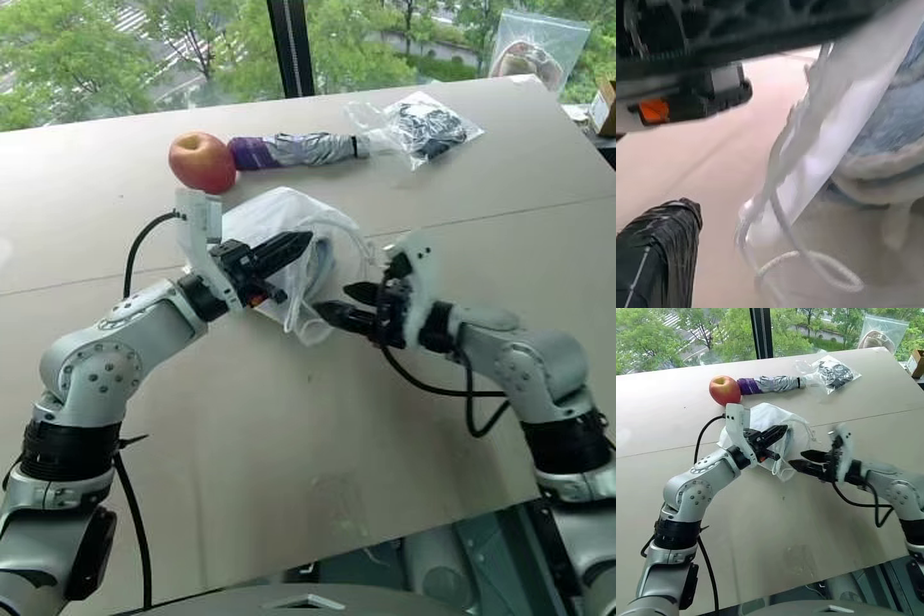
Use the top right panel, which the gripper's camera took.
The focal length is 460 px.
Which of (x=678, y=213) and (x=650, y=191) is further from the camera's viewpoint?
(x=650, y=191)

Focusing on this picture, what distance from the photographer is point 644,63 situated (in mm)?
138

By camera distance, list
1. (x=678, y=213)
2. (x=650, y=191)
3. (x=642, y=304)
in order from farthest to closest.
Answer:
(x=650, y=191), (x=678, y=213), (x=642, y=304)

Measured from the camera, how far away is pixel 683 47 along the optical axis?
135mm

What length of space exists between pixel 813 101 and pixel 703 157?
0.651 feet

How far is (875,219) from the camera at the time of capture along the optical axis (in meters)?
0.205

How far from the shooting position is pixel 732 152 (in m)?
0.308

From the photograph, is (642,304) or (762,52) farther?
(762,52)

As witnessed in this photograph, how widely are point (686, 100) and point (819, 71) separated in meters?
0.046

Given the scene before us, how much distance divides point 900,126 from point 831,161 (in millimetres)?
47

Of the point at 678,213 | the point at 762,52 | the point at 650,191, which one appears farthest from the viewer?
the point at 650,191

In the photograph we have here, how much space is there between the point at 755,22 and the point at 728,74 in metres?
0.029

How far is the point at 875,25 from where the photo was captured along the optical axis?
0.399 feet

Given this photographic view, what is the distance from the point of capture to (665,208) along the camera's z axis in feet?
0.313

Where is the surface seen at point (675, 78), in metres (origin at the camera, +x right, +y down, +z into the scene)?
(-0.029, -0.022, 0.141)

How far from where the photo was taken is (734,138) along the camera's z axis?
1.047 ft

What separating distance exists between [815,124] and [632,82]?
57 millimetres

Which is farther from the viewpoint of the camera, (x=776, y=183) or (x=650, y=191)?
(x=650, y=191)

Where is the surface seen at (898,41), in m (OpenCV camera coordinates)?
(0.033, -0.029, 0.120)

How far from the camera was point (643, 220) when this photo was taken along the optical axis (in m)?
0.085

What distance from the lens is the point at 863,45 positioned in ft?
0.402

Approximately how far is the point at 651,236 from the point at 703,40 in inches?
2.88

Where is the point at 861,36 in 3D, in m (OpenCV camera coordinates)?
(0.024, -0.030, 0.123)
